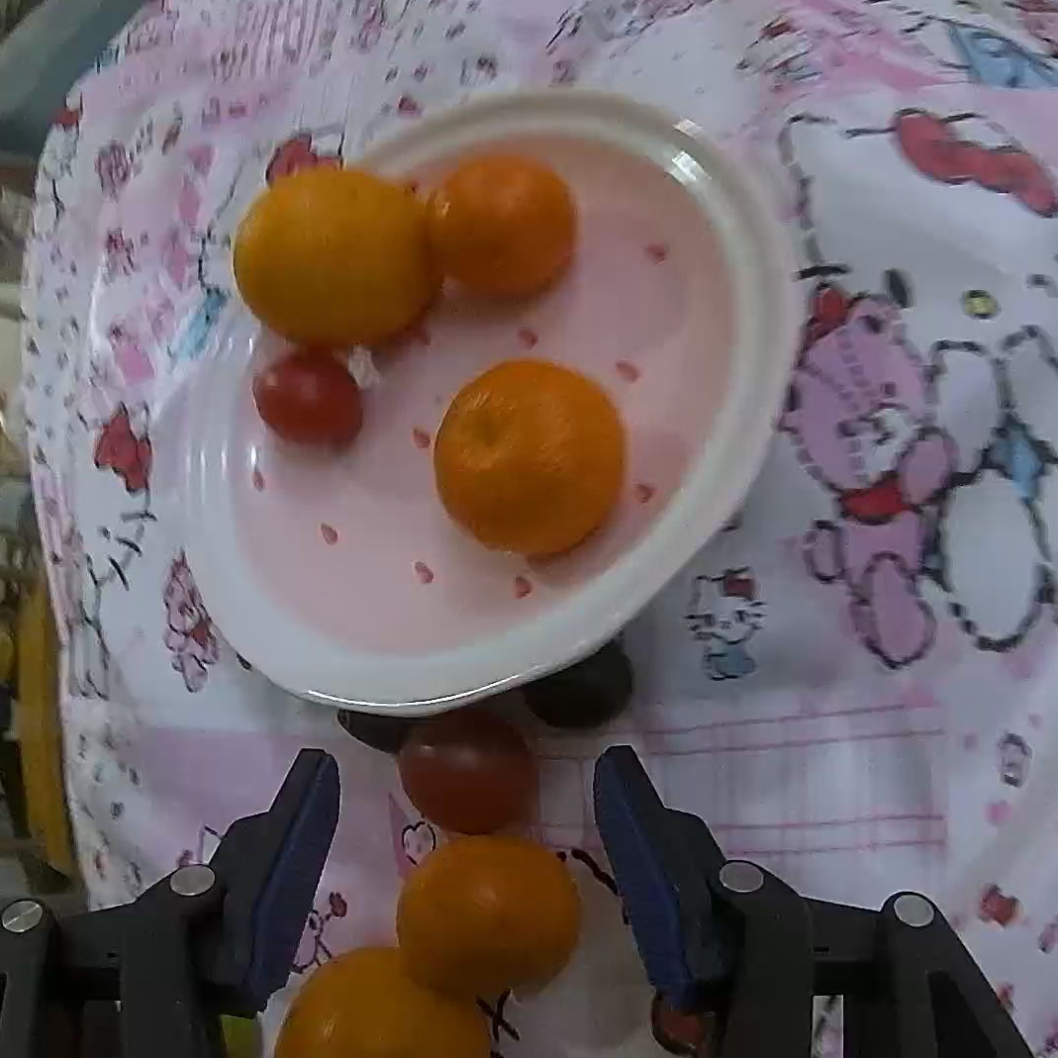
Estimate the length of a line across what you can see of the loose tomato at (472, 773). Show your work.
True size ≈ 3.2 cm
Opposite edges: (404, 793), (534, 756)
Size in the image = √((534 - 404)² + (793 - 756)²) = 135 px
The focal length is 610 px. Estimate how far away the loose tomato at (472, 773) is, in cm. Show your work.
Depth = focal length · true size / size in the image = 610 · 3.2 / 135 = 14.5 cm
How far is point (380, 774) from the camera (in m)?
0.172
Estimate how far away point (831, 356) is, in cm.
10.7
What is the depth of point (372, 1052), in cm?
11.4
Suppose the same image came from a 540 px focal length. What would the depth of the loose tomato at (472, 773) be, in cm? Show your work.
Depth = focal length · true size / size in the image = 540 · 3.2 / 135 = 12.8 cm
